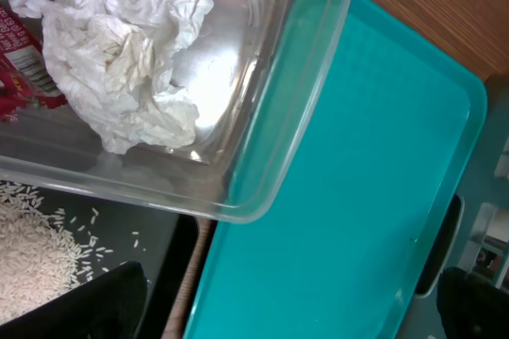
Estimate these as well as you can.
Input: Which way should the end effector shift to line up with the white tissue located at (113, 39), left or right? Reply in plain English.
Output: The white tissue located at (113, 39) lies to the gripper's left.
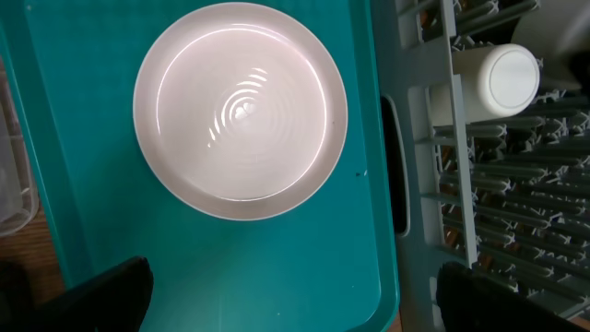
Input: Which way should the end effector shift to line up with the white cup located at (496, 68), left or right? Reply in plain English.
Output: The white cup located at (496, 68) lies to the gripper's right.
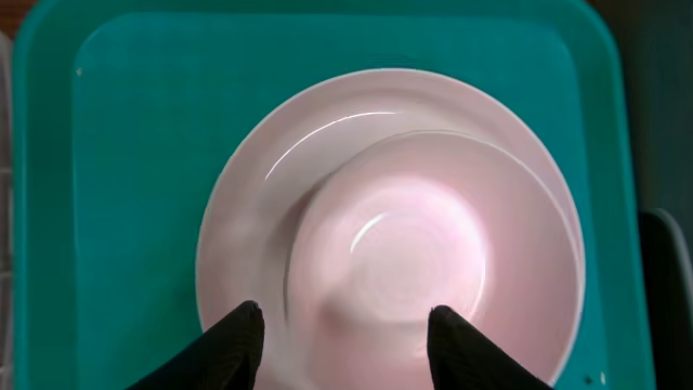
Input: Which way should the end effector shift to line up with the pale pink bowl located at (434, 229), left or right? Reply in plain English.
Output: The pale pink bowl located at (434, 229) lies to the gripper's right.
